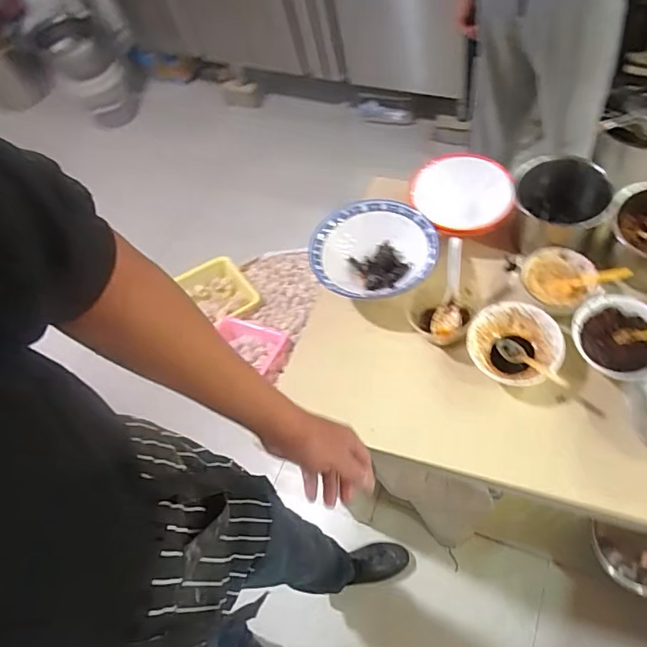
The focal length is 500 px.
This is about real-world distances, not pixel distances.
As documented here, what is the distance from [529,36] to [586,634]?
4.658ft

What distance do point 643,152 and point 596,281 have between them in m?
1.127

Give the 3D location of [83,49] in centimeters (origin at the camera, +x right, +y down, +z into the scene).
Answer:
(-81.9, -97.5, 207.7)

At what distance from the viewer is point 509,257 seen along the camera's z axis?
79.6 centimetres

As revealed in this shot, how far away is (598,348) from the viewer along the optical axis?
2.105ft

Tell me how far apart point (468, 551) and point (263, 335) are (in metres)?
0.768

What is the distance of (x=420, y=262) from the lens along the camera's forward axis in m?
0.773

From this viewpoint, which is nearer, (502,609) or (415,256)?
(415,256)

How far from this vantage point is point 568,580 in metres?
1.098

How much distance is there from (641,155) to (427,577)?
4.765 ft

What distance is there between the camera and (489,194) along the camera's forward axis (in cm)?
80.3

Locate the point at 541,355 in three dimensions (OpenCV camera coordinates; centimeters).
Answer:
(32.1, 4.7, 67.5)

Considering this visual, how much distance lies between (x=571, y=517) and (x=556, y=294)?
2.471 feet

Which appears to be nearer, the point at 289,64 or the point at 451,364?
the point at 451,364

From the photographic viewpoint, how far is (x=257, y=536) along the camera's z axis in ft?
2.192

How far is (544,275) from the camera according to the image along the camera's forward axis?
73.9 centimetres

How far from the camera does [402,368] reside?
2.343ft

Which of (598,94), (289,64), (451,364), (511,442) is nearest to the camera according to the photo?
(511,442)

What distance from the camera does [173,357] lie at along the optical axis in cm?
46.5

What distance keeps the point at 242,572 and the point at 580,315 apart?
0.577m

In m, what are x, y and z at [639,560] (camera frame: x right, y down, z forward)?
(0.748, 0.561, 1.014)

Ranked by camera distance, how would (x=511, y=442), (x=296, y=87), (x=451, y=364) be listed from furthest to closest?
(x=296, y=87) > (x=451, y=364) > (x=511, y=442)

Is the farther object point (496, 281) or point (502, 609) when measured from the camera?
point (502, 609)
